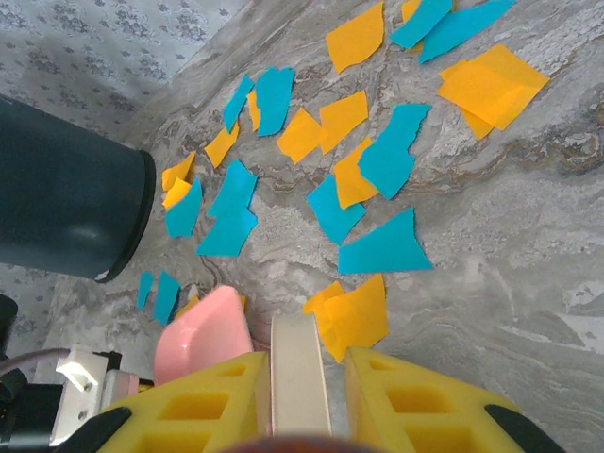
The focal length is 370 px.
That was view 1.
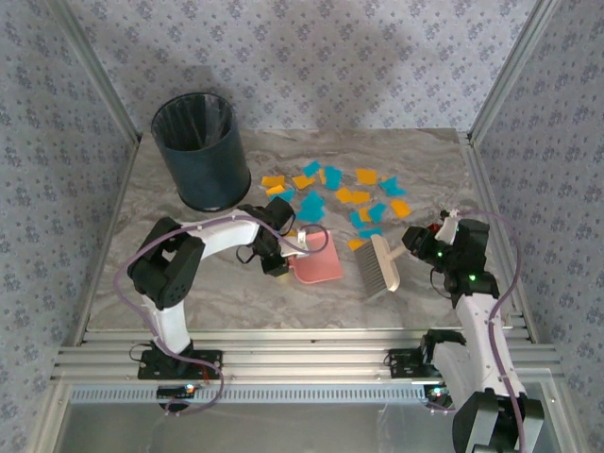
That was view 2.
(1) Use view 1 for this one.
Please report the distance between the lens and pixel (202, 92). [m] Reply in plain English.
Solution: Measured from the camera, pixel (202, 92) is 0.547 m away.
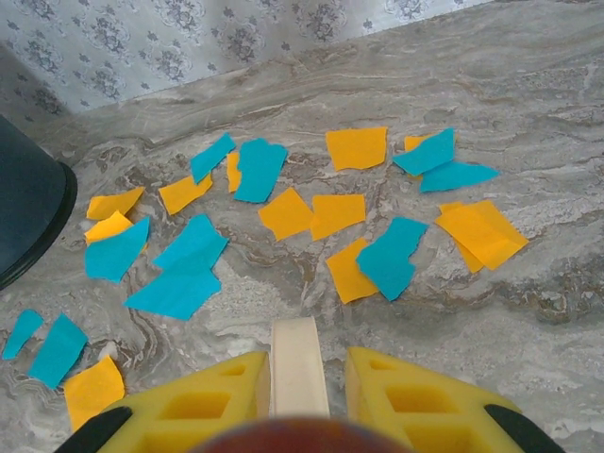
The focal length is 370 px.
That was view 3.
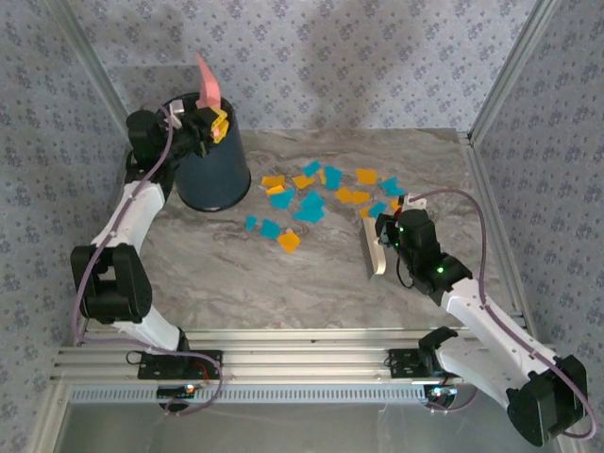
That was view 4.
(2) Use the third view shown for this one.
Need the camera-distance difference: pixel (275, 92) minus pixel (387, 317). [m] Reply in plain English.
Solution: Relative to the camera, pixel (275, 92) is deeper than pixel (387, 317) by 0.205 m.
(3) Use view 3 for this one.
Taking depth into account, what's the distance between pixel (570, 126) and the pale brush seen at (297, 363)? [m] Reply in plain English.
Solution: The distance separating pixel (570, 126) and the pale brush seen at (297, 363) is roughly 0.363 m.
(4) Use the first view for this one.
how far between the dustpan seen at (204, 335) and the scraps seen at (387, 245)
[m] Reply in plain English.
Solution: The estimated distance from the scraps seen at (387, 245) to the dustpan seen at (204, 335) is 0.189 m.
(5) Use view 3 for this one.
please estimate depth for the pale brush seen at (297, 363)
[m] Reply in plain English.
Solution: The depth at the pale brush seen at (297, 363) is 0.093 m.
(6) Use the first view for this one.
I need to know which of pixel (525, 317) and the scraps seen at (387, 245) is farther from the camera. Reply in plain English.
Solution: Between the scraps seen at (387, 245) and pixel (525, 317), the one that lies farther from the camera is the scraps seen at (387, 245).
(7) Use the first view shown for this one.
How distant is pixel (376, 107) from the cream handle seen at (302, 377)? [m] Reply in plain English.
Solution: As the crow flies, the cream handle seen at (302, 377) to pixel (376, 107) is 0.267 m.
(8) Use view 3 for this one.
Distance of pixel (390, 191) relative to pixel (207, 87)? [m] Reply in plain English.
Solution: Going straight from pixel (207, 87) to pixel (390, 191) covers 0.347 m.
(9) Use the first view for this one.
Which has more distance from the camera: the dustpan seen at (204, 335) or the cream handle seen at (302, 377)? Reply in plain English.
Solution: Of the cream handle seen at (302, 377) and the dustpan seen at (204, 335), the one farther from the camera is the dustpan.
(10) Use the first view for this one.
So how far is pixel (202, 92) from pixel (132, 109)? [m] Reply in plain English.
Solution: A straight line from pixel (202, 92) to pixel (132, 109) would be 0.252 m long.
